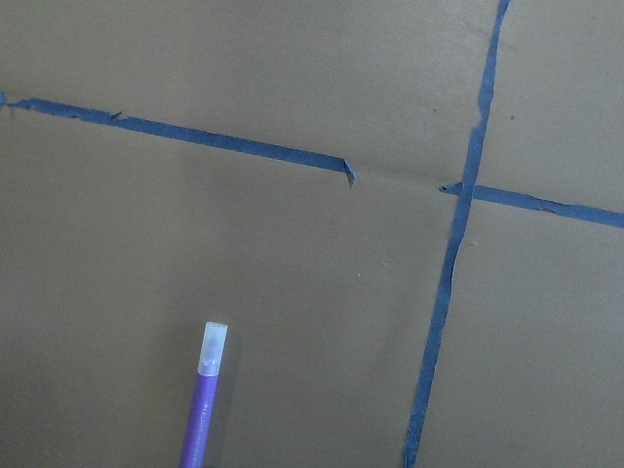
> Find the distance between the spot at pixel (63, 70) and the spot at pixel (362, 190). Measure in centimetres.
The straight-line distance between the spot at pixel (63, 70) and the spot at pixel (362, 190) is 25 cm.
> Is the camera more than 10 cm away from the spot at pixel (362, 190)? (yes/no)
Yes
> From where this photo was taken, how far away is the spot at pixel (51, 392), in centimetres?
The distance between the lens and the spot at pixel (51, 392) is 34 cm.
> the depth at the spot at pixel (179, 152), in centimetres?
Looking through the camera, the spot at pixel (179, 152) is about 34 cm away.
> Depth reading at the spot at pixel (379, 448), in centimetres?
The distance between the lens and the spot at pixel (379, 448) is 32 cm.
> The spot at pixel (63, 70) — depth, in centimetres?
Judging by eye, the spot at pixel (63, 70) is 35 cm from the camera.
